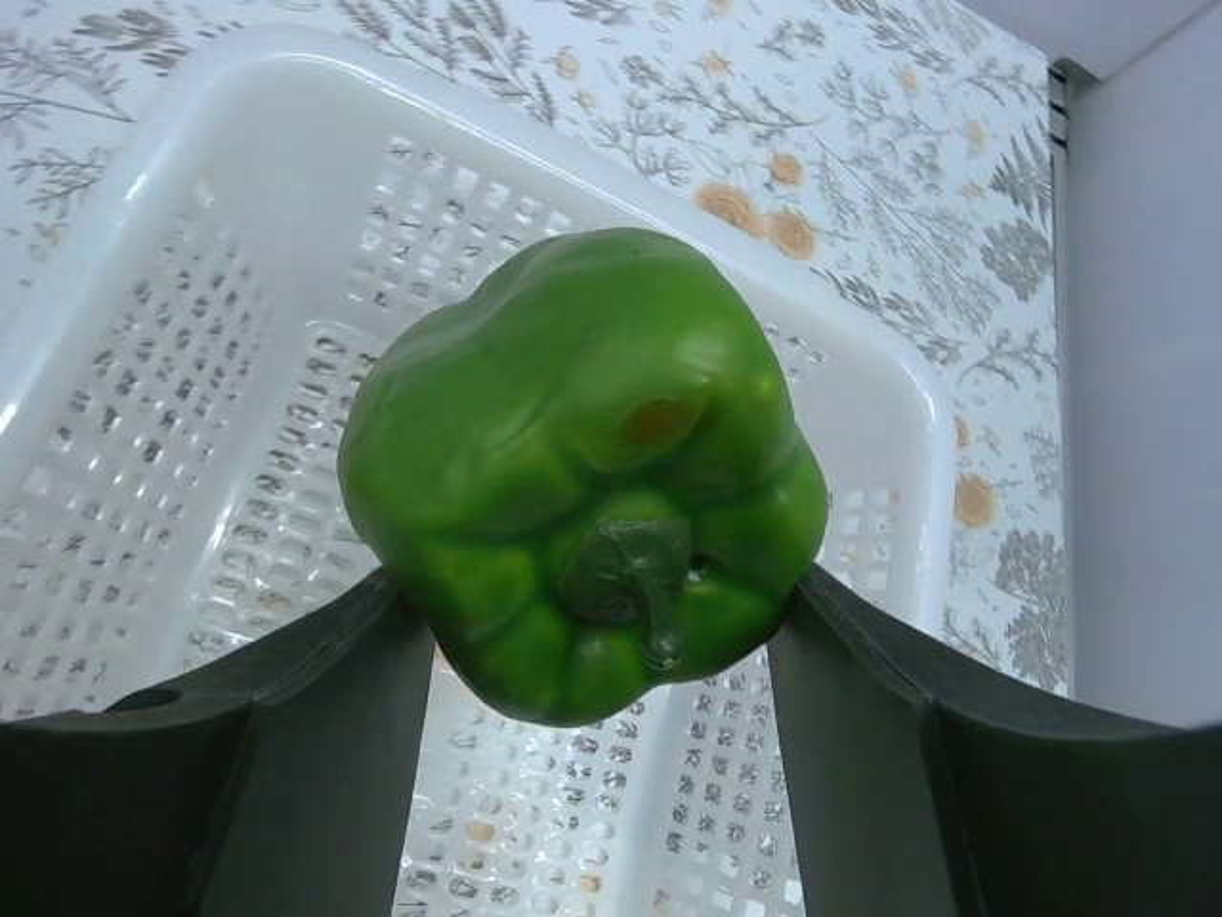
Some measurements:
The food @ (x=583, y=476) is the target. Does the basket @ (x=308, y=191) need to go farther from the camera or closer to it to reach it? Answer with one word.
closer

Which side of the image would the basket @ (x=308, y=191) move toward on its way to the food @ (x=583, y=476), the left or the right?
right

Does the food @ (x=583, y=476) measure wider than 15 cm?
No

Which direction on screen, down or up, brings the basket @ (x=308, y=191) to the food @ (x=583, y=476)?
down

